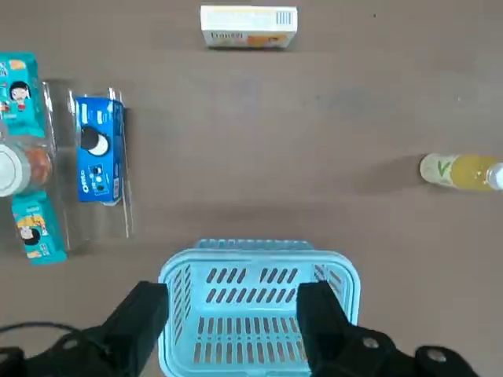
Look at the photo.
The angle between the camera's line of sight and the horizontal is 80 deg.
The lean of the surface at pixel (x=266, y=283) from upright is 89 deg.
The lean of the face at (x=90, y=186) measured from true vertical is 86 deg.
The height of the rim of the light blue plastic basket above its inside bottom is 17.8 cm.
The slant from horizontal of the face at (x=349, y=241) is 0 deg.
